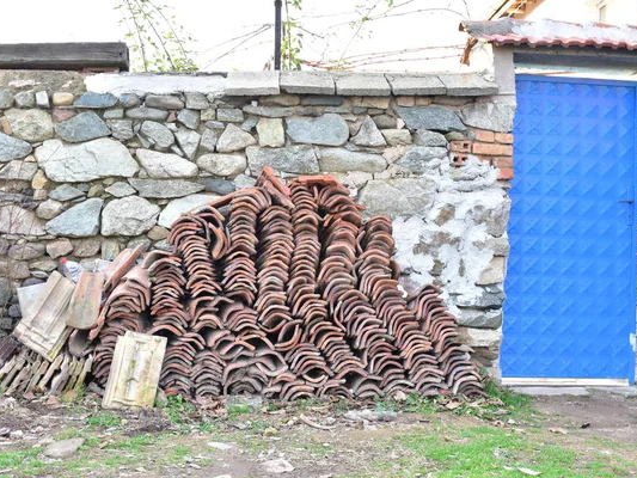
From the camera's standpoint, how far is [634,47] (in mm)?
6034

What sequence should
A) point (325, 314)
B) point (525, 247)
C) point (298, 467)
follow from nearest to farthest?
point (298, 467)
point (325, 314)
point (525, 247)

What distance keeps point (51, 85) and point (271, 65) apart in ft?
9.27

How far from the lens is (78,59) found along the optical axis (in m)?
6.13

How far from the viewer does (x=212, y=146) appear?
5.97m

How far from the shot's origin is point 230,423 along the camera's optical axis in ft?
15.5

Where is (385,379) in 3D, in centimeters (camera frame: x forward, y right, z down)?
(532, 46, 97)

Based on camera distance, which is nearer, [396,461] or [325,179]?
[396,461]

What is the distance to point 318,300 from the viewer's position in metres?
5.33

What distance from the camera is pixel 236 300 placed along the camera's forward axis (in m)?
5.34

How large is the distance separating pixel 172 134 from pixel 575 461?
3.68m

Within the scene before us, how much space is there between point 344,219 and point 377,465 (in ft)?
7.19

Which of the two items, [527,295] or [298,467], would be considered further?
[527,295]

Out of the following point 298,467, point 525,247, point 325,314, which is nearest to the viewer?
point 298,467

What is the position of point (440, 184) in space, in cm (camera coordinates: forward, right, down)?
(606, 96, -43)

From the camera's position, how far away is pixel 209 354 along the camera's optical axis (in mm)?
5159

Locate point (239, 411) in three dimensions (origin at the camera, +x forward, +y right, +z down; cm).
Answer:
(495, -50, 111)

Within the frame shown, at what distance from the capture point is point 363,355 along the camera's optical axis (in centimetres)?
531

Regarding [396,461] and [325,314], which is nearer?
[396,461]

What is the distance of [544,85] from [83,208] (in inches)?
152

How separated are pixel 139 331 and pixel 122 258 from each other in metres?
0.73

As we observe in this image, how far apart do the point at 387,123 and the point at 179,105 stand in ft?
5.32

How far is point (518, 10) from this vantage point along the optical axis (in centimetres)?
1310
